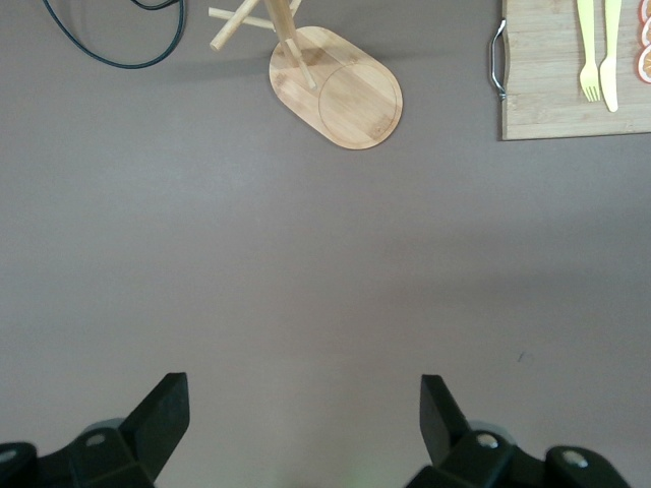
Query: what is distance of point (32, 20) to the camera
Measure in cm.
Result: Close to 60.8cm.
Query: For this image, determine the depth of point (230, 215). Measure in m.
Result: Estimated at 0.641m.
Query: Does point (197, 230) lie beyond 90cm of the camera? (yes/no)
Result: no
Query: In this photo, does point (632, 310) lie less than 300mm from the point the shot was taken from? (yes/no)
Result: no
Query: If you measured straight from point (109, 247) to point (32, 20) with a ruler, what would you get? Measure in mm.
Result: 366mm
